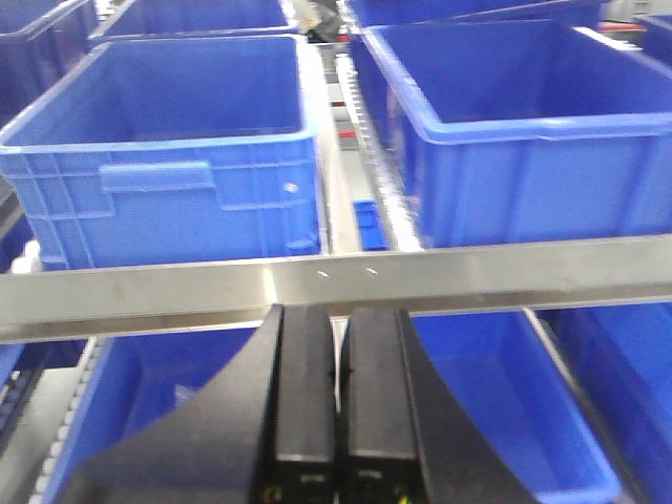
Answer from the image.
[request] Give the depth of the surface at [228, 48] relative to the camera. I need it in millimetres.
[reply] About 827 mm
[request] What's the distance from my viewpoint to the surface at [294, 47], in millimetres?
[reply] About 828 mm
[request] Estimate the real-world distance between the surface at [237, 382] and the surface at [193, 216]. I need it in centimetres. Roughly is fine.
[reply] About 47 cm
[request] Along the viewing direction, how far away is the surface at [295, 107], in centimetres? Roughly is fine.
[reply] About 88 cm
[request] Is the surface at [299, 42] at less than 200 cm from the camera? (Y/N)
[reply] Y
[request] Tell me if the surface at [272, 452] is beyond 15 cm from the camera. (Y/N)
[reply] N
